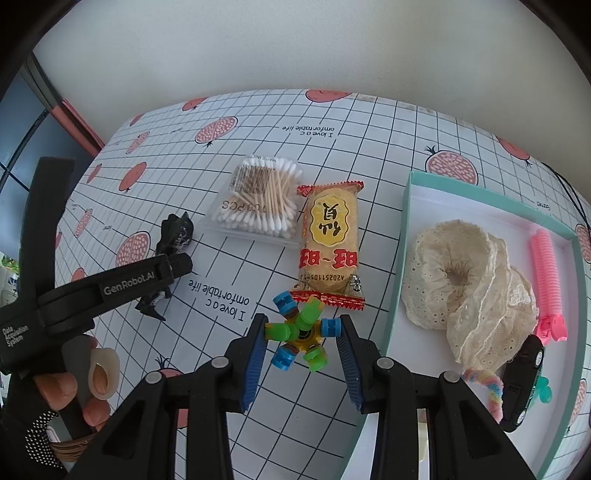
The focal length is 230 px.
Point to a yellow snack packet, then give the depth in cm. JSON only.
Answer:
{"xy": [330, 240], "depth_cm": 15.5}

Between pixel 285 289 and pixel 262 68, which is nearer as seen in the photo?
pixel 285 289

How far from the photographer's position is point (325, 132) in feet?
0.772

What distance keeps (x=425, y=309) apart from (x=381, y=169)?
14.0 centimetres

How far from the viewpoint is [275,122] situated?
0.261 metres

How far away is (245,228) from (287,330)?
0.104m

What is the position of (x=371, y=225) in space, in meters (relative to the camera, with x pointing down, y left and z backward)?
(-0.029, -0.060, -0.181)

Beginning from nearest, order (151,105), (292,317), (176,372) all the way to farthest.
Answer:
(292,317) → (176,372) → (151,105)

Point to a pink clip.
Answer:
(546, 280)

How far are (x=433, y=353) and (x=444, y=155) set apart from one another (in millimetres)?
203

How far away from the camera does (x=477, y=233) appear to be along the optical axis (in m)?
0.120

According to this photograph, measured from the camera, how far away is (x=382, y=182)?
0.638 feet

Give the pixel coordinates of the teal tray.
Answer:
[402, 236]

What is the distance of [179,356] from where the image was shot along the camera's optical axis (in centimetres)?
16.8

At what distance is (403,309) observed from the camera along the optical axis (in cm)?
14.6

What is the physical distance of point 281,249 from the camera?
18.8cm

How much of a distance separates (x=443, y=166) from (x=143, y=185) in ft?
1.322

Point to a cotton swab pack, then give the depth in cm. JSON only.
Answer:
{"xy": [258, 199], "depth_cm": 17.4}

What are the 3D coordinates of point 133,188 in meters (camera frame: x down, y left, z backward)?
(-0.117, 0.272, -0.284)

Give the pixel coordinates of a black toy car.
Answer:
(524, 384)

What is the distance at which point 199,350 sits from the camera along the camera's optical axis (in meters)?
0.167

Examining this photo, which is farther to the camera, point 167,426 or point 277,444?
point 277,444

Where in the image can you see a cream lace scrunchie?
(461,273)
